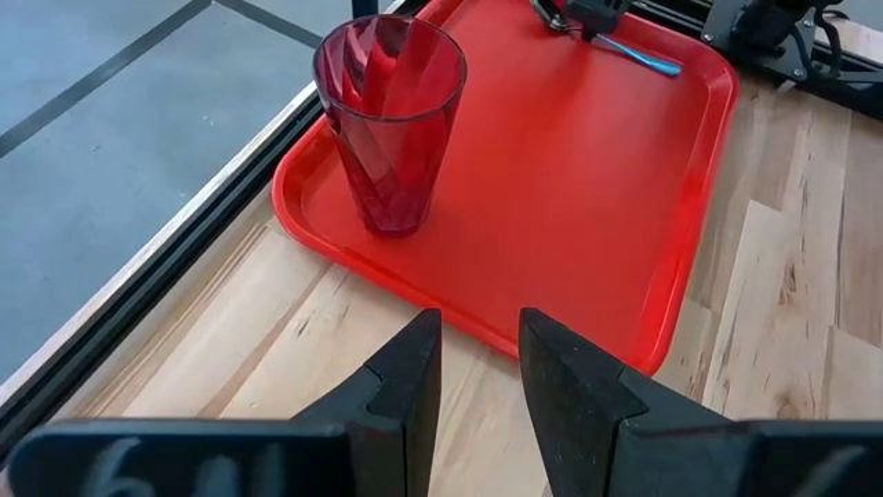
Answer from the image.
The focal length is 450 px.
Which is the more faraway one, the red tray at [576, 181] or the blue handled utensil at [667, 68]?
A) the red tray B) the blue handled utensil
B
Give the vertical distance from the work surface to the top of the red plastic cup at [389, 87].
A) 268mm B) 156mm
B
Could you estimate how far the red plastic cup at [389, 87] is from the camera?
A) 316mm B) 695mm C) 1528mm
A
